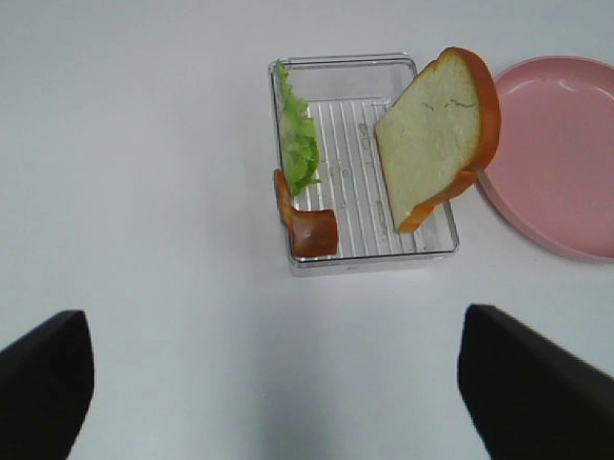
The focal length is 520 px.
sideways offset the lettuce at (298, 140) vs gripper Looks like 22 millimeters to the right.
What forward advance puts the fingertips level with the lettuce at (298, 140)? About 293 millimeters.
